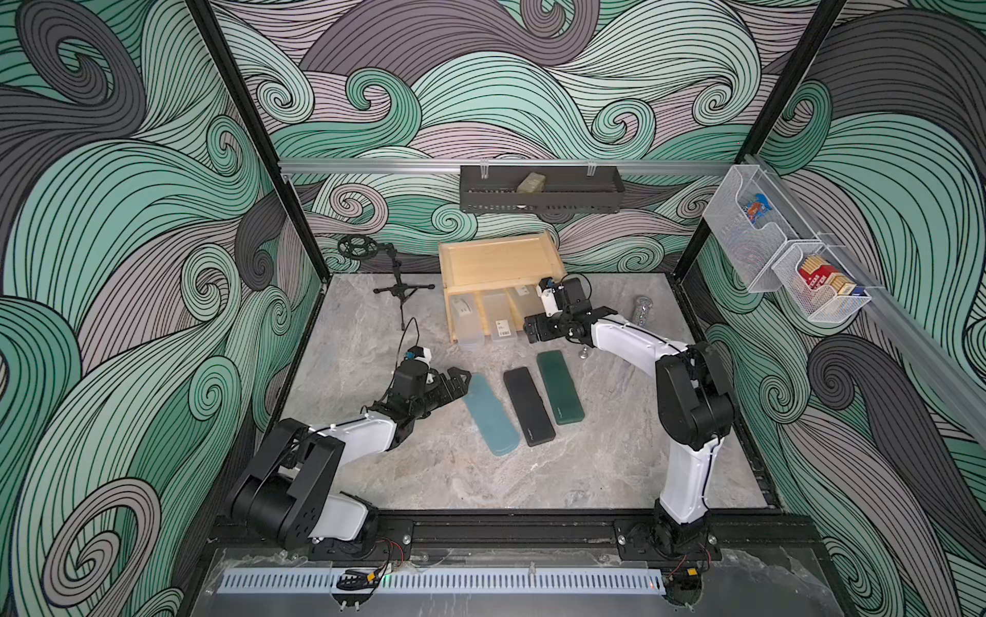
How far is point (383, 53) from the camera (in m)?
0.797
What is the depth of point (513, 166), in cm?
94.7
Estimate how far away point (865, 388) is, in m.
0.671
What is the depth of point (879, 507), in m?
0.647
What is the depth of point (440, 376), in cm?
81.2
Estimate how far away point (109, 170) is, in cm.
56.0
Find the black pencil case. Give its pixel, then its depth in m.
(537, 426), 0.891 m
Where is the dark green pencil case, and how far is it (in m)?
(565, 399), 0.947 m
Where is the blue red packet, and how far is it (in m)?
(756, 209), 0.852 m
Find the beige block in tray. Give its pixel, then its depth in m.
(533, 182), 0.928 m
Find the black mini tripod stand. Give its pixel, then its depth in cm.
(355, 246), 95.0 cm
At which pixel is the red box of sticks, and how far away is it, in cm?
(816, 272), 67.5 cm
